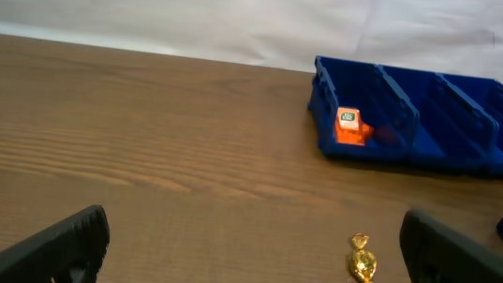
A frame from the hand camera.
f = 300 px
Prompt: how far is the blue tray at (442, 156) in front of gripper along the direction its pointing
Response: I'd say 10.3 inches.

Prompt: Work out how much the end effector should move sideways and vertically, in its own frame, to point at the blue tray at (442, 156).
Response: You'd move 9.0 inches to the right and 5.6 inches down.

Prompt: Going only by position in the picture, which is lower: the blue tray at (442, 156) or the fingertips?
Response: The fingertips are lower in the picture.

